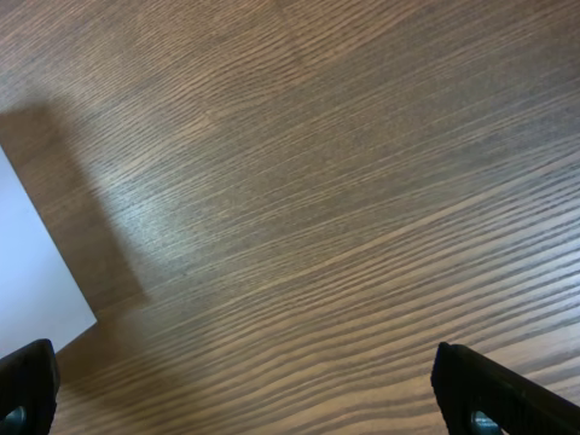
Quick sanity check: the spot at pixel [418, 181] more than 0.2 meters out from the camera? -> yes
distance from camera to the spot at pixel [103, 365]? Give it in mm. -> 321 millimeters
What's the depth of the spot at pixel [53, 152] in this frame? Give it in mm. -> 292 millimeters
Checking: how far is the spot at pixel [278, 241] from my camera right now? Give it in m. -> 0.286 meters
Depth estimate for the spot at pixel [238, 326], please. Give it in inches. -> 11.9 inches
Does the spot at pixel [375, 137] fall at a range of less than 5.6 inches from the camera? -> no
